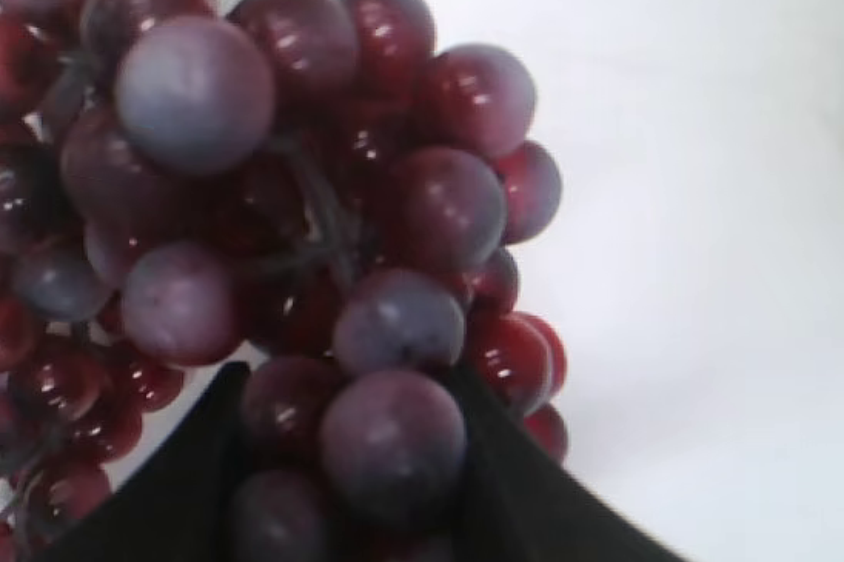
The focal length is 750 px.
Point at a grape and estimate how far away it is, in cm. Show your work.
Location: (194, 93)
Opposite edges: (140, 39), (251, 150)
Size in pixels = √((251 − 140)² + (150 − 39)²) = 157 px
Physical size ≈ 1.8 cm
Depth = focal length × physical size ÷ size in pixels = 750 × 1.8 ÷ 157 = 8.6 cm
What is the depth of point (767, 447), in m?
0.203
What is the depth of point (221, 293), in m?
0.105
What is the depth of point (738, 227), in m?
0.180
